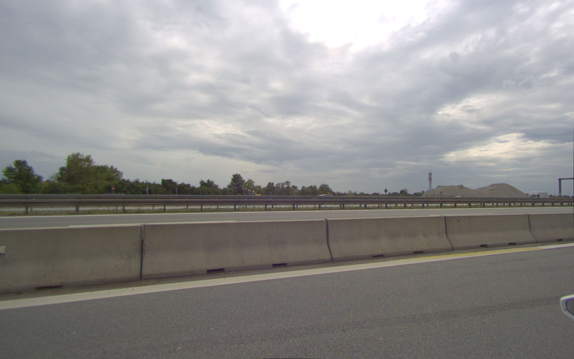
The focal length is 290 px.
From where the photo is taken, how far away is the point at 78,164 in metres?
60.8

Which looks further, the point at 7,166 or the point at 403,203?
the point at 7,166

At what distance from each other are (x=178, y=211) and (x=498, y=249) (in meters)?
13.7

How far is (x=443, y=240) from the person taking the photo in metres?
7.42

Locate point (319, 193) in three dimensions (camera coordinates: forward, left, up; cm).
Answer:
(2332, -238, -89)

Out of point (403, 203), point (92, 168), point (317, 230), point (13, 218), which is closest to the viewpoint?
point (317, 230)

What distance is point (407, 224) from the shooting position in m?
7.11

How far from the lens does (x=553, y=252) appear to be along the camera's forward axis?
710 cm

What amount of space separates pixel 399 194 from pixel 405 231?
695 inches

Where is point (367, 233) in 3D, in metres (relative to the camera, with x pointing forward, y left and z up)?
(6.63, -1.77, -1.13)

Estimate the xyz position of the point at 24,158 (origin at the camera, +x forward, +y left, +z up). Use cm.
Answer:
(7692, 6902, 575)

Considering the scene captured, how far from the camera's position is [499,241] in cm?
819

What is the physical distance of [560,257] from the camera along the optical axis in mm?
6597

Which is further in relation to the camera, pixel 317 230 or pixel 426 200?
pixel 426 200

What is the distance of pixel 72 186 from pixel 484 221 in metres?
63.9

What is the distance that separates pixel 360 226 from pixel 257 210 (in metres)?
10.9

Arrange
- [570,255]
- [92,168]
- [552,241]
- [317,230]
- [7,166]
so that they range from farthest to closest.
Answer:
[7,166] → [92,168] → [552,241] → [570,255] → [317,230]

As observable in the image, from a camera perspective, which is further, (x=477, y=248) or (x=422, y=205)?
(x=422, y=205)

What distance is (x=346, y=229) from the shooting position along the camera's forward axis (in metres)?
6.43

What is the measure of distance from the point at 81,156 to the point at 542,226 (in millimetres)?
72275

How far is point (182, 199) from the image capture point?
16.6 m

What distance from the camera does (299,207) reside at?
2004 cm

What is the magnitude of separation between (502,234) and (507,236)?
0.20 metres
